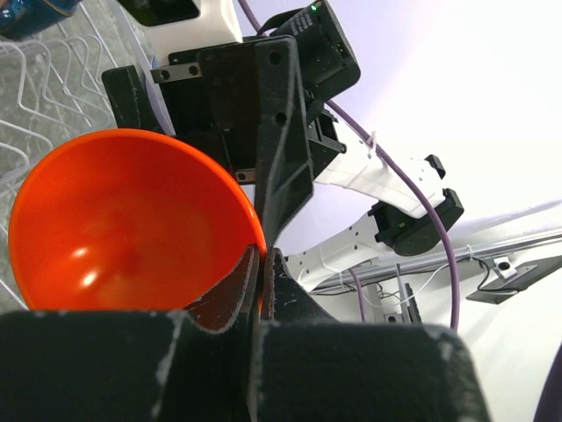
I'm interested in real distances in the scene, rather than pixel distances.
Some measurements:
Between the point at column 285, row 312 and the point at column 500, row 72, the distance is 90 centimetres.
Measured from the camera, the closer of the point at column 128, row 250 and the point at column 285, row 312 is the point at column 285, row 312.
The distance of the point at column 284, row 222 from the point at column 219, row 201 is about 6 centimetres.
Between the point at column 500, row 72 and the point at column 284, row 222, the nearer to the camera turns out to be the point at column 284, row 222.
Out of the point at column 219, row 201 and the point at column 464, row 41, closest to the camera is the point at column 219, row 201.
